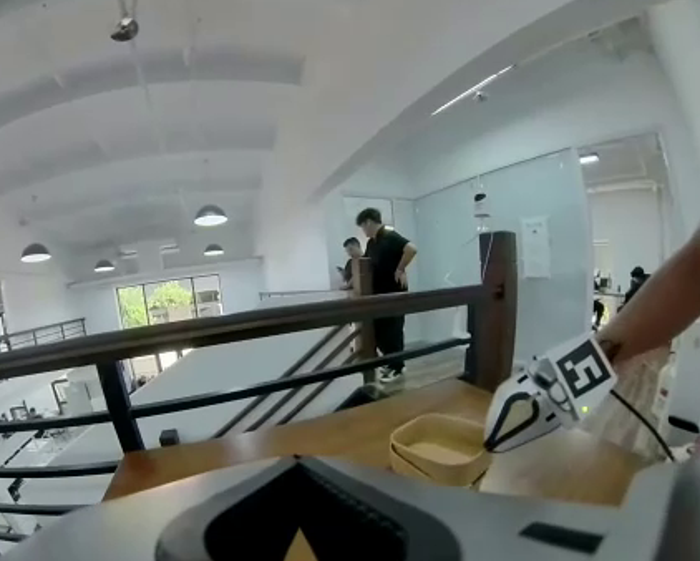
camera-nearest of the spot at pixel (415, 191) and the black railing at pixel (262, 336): black railing at pixel (262, 336)
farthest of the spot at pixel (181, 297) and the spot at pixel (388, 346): spot at pixel (181, 297)
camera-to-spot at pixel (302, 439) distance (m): 0.5
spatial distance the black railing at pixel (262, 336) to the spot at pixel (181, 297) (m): 5.5
